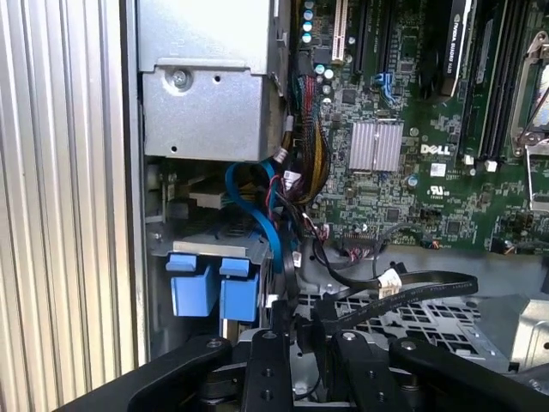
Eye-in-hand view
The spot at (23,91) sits 34.7cm from the camera.
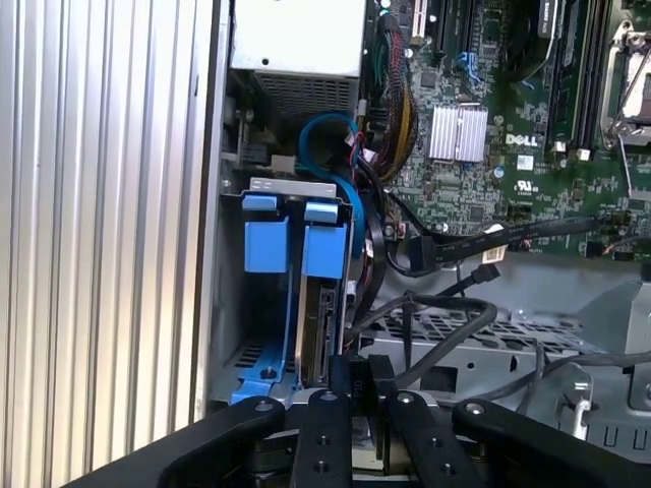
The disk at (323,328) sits 21.6cm from the camera.
